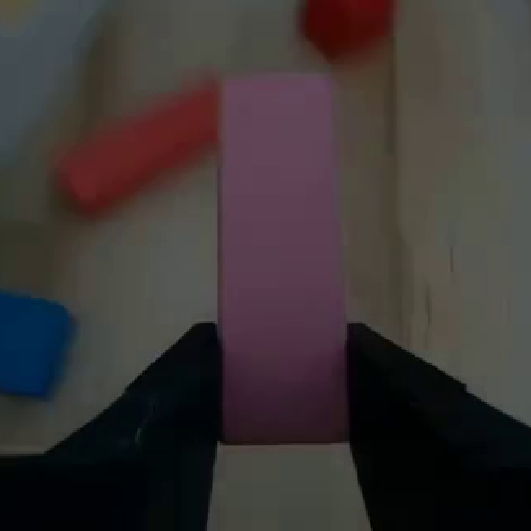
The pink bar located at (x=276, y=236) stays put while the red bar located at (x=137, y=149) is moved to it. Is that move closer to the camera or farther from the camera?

closer

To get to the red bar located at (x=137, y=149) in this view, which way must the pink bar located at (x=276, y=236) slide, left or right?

left

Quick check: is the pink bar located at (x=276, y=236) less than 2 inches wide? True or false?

true

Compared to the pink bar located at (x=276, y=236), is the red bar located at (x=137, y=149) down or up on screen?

up

